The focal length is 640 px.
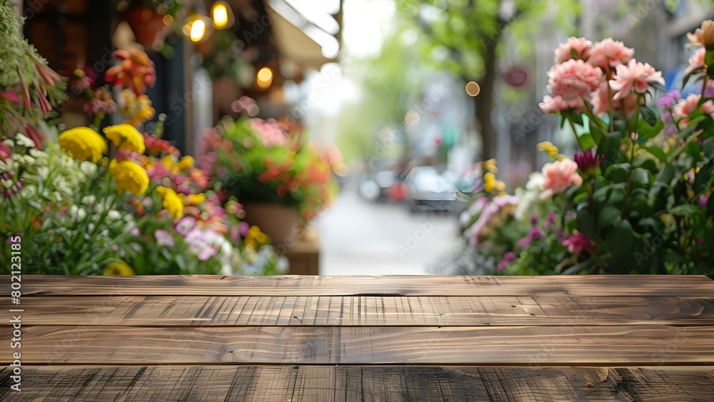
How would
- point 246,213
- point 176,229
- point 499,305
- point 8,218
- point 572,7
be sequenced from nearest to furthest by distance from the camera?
point 499,305 → point 8,218 → point 176,229 → point 246,213 → point 572,7

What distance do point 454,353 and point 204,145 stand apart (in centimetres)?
524

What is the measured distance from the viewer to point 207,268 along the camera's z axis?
3.24m

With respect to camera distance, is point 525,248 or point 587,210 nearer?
point 587,210

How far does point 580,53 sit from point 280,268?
9.49ft

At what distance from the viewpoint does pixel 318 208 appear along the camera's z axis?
563 cm

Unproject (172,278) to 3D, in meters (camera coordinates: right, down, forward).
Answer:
(-0.47, 0.20, 1.65)

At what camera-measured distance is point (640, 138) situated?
8.31ft

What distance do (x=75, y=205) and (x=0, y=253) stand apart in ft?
1.29

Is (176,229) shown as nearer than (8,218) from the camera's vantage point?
No

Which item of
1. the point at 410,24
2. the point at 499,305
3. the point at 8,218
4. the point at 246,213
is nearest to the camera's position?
the point at 499,305

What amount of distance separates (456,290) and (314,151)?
4.55 m

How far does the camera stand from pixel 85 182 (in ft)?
8.56

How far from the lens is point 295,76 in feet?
38.1

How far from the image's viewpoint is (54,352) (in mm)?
1128

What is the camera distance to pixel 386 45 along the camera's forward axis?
21.6m

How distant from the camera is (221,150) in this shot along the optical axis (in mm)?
5496

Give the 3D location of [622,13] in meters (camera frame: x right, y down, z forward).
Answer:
(6.81, -4.80, 16.55)

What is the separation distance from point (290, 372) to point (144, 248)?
6.80 ft

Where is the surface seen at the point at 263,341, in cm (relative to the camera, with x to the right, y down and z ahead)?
(-17, 26, 117)

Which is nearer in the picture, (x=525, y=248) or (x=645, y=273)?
(x=645, y=273)

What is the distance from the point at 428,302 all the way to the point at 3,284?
1.04 m

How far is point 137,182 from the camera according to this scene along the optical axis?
226cm
